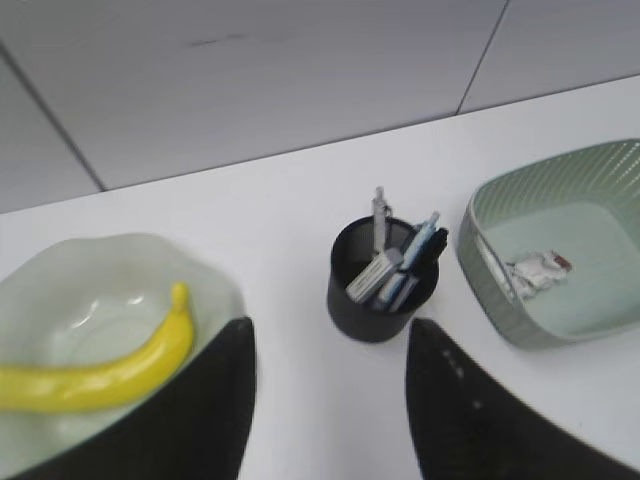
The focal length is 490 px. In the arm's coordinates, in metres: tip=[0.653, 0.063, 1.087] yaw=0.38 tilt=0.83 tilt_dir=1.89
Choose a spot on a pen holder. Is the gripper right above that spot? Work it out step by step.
Pen holder: at (365, 324)
Spot straight below the gripper: (297, 432)
Error right in the picture ≈ 0.050 m
Error up in the picture ≈ 0.075 m
Picture right, in the arm's axes = (cos(yaw), sin(yaw)) = (cos(0.38), sin(0.38)) = (0.929, 0.371)
Picture up, in the arm's axes = (-sin(yaw), cos(yaw)) = (-0.371, 0.929)
Move = error right × picture right + error up × picture up = 0.050 × (0.929, 0.371) + 0.075 × (-0.371, 0.929) = (0.019, 0.088) m
Goal = tip + move = (0.653, 0.063) + (0.019, 0.088) = (0.672, 0.151) m
Distance to move = √(0.019² + 0.088²) = 0.090 m
Lined up (within 0.02 m)? 0.090 ≥ 0.02, so no
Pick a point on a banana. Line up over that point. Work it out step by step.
Banana: at (47, 390)
Spot straight below the gripper: (297, 432)
Error right in the picture ≈ -0.188 m
Error up in the picture ≈ 0.026 m
Picture right, in the arm's axes = (cos(yaw), sin(yaw)) = (cos(0.38), sin(0.38)) = (0.929, 0.371)
Picture up, in the arm's axes = (-sin(yaw), cos(yaw)) = (-0.371, 0.929)
Move = error right × picture right + error up × picture up = -0.188 × (0.929, 0.371) + 0.026 × (-0.371, 0.929) = (-0.184, -0.046) m
Goal = tip + move = (0.653, 0.063) + (-0.184, -0.046) = (0.469, 0.017) m
Distance to move = √((-0.184)² + (-0.046)²) = 0.190 m
Lined up already (within 0.02 m)? 0.190 ≥ 0.02, so no
